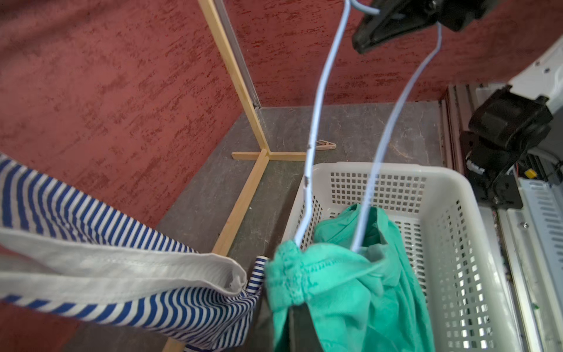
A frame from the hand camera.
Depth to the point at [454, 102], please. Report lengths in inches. 21.9
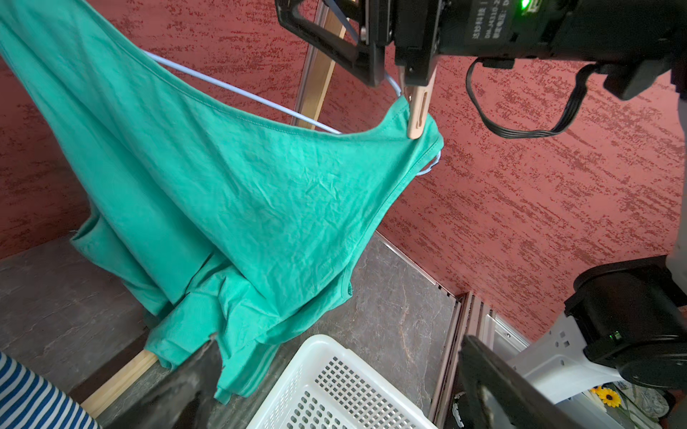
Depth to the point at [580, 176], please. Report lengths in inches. 19.0
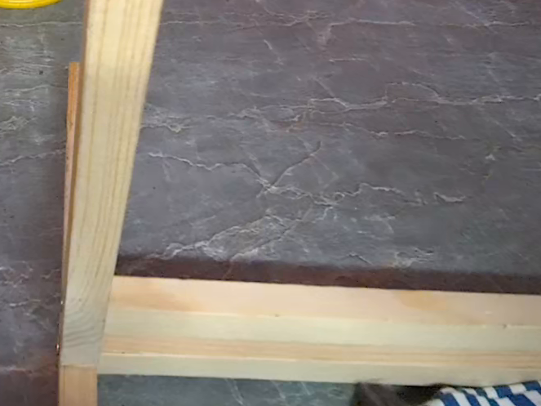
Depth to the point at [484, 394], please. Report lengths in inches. 9.4
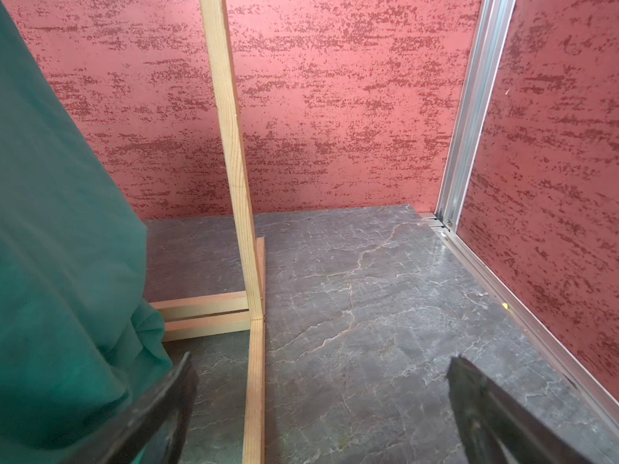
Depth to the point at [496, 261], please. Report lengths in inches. 16.1
